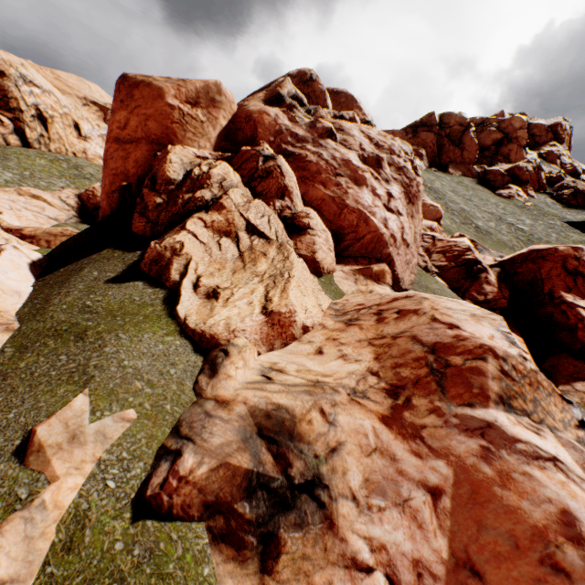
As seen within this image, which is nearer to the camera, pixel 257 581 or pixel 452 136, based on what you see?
pixel 257 581

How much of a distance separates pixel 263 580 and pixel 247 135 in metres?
11.7

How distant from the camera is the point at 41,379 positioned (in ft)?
12.2

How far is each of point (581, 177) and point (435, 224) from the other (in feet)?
227

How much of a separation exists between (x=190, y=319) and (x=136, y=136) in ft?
24.5

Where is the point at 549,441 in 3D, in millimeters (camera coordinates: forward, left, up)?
(3664, -3223, -1861)

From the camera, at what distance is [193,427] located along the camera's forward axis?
11.7 ft

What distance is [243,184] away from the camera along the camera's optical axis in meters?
9.13

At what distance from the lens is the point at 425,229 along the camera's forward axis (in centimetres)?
2222

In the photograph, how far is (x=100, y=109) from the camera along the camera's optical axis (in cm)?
6462

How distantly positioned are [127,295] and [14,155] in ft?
171

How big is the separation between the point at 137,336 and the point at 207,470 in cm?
234

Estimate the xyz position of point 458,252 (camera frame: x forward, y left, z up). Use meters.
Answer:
(14.74, -8.36, 2.00)

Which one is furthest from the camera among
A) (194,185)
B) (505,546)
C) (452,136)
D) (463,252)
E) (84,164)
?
(452,136)

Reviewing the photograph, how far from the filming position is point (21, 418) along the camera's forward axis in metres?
3.27

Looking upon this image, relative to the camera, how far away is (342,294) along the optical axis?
8445 millimetres

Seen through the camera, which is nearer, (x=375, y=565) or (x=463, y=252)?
(x=375, y=565)

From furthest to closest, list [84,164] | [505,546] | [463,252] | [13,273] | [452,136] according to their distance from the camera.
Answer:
[452,136]
[84,164]
[463,252]
[13,273]
[505,546]

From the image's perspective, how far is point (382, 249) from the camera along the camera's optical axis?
386 inches

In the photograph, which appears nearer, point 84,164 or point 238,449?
point 238,449

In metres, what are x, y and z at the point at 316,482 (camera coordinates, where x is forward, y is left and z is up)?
(3.62, -0.30, -2.35)

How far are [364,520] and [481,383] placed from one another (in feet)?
8.08

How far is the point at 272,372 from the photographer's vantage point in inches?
194
